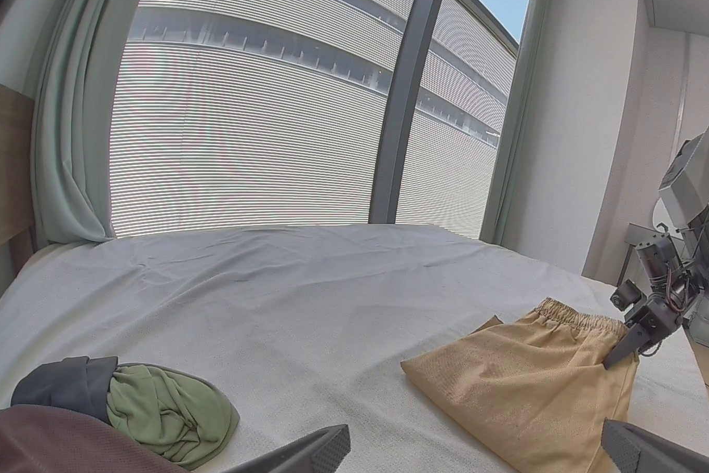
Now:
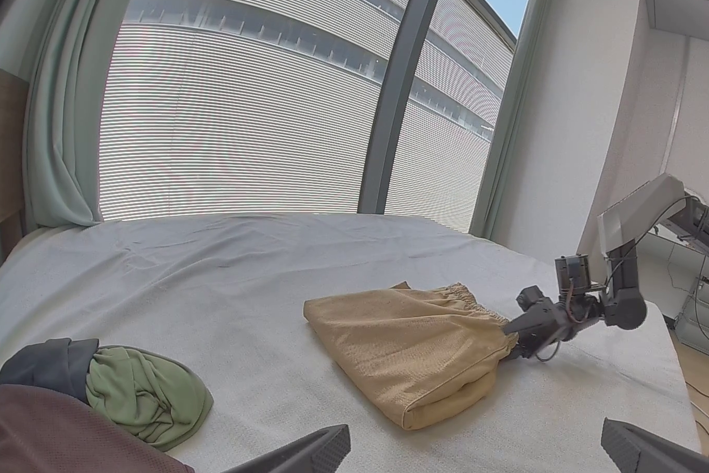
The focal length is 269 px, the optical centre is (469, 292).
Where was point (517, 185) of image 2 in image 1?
[525, 190]
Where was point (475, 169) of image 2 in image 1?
[483, 175]
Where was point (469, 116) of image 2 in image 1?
[473, 123]
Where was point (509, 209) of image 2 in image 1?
[519, 214]
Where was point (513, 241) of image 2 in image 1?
[524, 246]
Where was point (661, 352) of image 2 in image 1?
[678, 353]
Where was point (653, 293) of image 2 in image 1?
hidden
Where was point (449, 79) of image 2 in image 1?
[452, 88]
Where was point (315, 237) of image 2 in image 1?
[329, 248]
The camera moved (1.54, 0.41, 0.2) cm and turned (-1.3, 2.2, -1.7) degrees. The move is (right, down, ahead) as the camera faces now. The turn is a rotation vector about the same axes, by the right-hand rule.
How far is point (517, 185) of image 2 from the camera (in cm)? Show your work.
In image 1: (525, 190)
Lens distortion: small
Without the rotation = (525, 190) rotated by (1.3, -2.2, 1.7) degrees = (518, 185)
Parallax in x = 518 - 517 = 1 px, too small to triangulate
Depth by eye ~ 202.7 cm
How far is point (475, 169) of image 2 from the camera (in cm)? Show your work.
In image 1: (483, 175)
Lens distortion: too large to triangulate
Depth by eye ~ 194.1 cm
